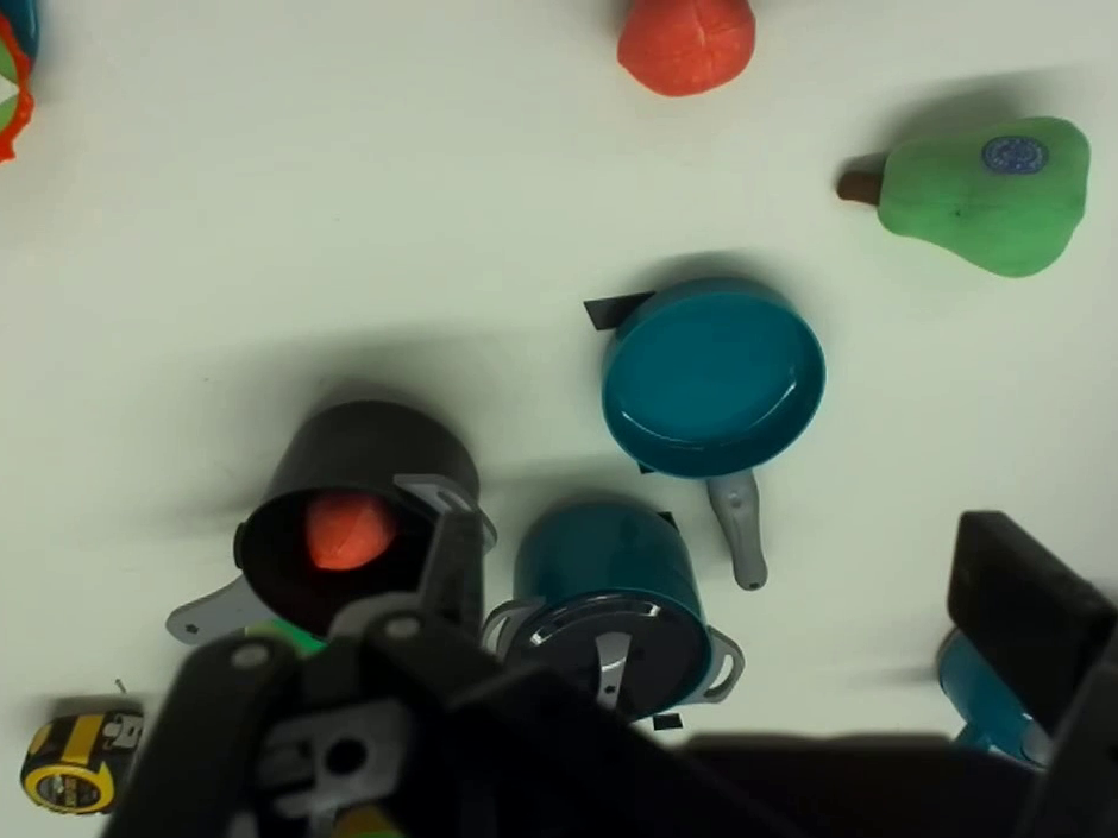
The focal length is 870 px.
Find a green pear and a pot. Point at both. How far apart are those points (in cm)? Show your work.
Green pear: at (991, 196), depth ≈ 36.4 cm
Pot: at (607, 553), depth ≈ 47.0 cm
Difference across the image ≈ 22.4 cm
Depth difference = 47.0 − 36.4 = 10.6 cm
Distance = √(difference across the image² + depth difference²) = √(22.4² + 10.6²) = 24.8 cm
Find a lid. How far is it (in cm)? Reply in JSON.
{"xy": [665, 654], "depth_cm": 47.2}
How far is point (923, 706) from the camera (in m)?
0.642
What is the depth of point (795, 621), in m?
0.586
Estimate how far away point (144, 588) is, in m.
0.556
